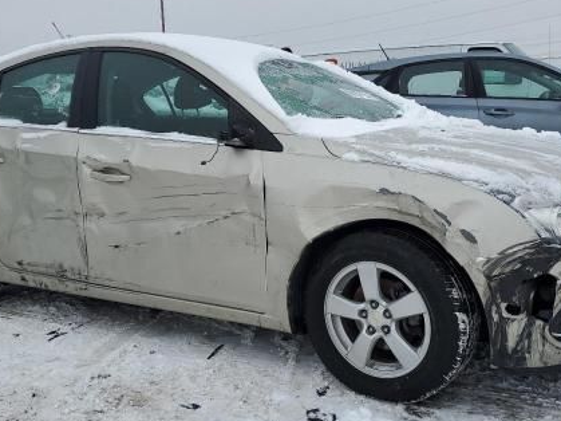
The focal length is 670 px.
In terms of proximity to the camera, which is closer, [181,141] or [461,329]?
[461,329]

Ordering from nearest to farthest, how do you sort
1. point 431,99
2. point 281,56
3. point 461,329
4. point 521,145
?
1. point 461,329
2. point 521,145
3. point 281,56
4. point 431,99

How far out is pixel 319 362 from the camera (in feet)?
10.6

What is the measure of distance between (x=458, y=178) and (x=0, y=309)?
296 cm

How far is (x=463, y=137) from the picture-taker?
3.13m

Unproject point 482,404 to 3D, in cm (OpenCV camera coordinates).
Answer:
(84, 81, 277)

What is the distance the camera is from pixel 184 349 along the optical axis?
342 cm

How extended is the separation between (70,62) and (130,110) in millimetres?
540

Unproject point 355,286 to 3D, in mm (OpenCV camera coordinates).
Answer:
(316, 319, 2822)

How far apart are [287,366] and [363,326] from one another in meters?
0.59

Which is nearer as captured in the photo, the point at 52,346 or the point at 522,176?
the point at 522,176

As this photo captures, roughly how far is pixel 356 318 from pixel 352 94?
61.0 inches

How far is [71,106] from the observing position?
11.8 ft

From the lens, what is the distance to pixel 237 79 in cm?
316

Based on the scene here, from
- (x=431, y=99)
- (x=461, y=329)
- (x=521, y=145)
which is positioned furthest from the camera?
(x=431, y=99)

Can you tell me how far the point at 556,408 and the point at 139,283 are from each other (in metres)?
1.98

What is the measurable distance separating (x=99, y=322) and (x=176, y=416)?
128 cm

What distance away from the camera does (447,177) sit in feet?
8.53

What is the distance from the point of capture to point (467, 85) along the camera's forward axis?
705 centimetres

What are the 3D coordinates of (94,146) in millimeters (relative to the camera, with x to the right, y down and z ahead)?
(-943, -321, 3417)

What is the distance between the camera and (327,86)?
3.76 metres

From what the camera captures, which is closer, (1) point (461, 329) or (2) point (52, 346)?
(1) point (461, 329)

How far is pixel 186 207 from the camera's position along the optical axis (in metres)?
3.12
